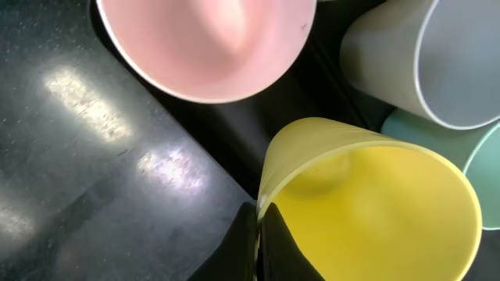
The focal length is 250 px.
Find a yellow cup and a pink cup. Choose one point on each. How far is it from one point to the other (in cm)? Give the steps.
Yellow cup: pixel (376, 200), depth: about 13.5 cm
Pink cup: pixel (211, 49), depth: about 16.3 cm
Difference in the image plane: about 12.9 cm
Depth difference = 16.3 - 13.5 = 2.8 cm
Straight-line distance = sqrt(difference in the image plane^2 + depth difference^2) = sqrt(12.9^2 + 2.8^2) = 13.2 cm
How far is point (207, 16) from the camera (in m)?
0.16
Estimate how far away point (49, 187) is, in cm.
17.9
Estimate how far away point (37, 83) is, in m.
0.16
